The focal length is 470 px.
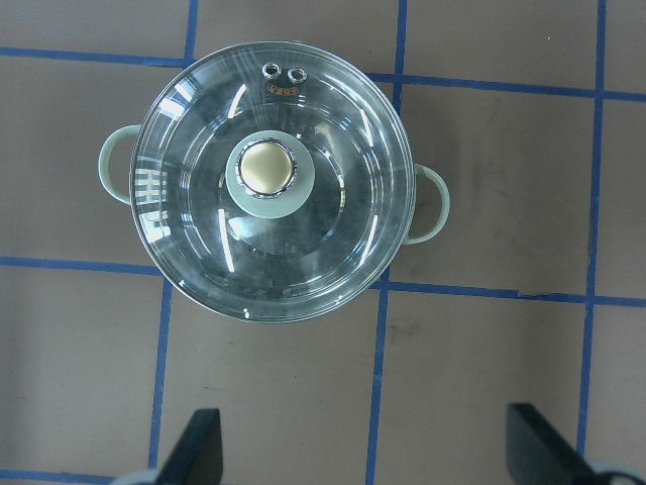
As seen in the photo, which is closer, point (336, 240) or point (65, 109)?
point (336, 240)

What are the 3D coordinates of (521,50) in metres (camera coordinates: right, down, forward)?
(0.222, -0.219, 0.538)

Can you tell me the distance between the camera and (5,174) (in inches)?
20.77

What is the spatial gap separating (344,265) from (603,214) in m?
0.32

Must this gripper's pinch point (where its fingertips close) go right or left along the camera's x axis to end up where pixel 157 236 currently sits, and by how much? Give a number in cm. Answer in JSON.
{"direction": "left", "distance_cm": 16.2}

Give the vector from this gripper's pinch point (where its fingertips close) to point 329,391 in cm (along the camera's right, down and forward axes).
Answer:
(-1.0, 11.1, 36.5)

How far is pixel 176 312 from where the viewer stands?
0.53 metres

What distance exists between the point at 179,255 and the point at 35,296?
0.23 meters

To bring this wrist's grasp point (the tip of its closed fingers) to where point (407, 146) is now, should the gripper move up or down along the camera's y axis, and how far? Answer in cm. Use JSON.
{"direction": "up", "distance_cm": 14.0}

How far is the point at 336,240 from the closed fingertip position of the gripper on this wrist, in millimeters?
285

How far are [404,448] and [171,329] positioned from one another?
294 millimetres

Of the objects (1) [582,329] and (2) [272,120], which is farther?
(1) [582,329]

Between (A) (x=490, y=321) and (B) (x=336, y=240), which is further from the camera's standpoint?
(A) (x=490, y=321)

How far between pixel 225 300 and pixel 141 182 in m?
0.13

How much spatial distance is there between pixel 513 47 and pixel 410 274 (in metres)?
0.29

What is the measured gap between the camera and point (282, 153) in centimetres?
33.8

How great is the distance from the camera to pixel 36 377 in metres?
0.52

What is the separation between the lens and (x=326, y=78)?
1.347 feet

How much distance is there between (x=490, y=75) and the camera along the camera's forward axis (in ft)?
1.76

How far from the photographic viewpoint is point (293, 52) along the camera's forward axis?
1.314 feet

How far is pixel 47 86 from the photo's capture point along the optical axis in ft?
1.74

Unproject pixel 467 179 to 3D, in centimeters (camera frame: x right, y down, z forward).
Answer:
(15.9, -6.9, 53.3)

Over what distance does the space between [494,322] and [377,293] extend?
13.7cm

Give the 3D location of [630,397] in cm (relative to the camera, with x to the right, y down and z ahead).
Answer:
(34.4, 18.0, 52.9)

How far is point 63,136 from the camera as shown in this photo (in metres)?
0.53
